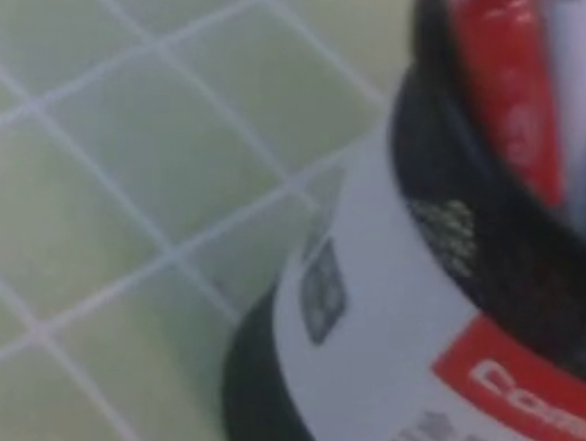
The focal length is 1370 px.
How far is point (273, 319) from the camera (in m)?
0.270
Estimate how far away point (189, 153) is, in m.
0.310
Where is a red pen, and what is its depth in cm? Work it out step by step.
Location: (496, 26)
Opposite edges: (454, 30), (541, 16)
Apparent span = √((541 − 454)² + (30 − 16)²) = 88 px
Real span ≈ 1.2 cm
Depth = focal length × real span / apparent span = 1370 × 1.2 / 88 = 18.7 cm
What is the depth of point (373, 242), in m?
0.230
